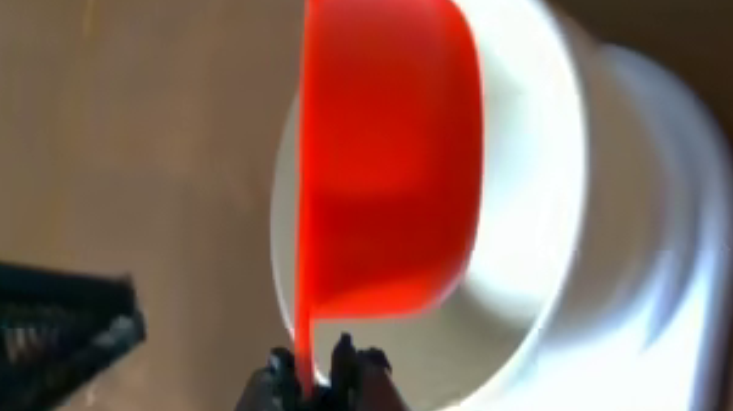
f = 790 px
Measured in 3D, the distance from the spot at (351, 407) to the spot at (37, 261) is 99.0 centimeters.
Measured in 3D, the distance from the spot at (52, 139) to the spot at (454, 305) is 76.5 centimeters.
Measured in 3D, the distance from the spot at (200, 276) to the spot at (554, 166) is 37.4 centimeters.
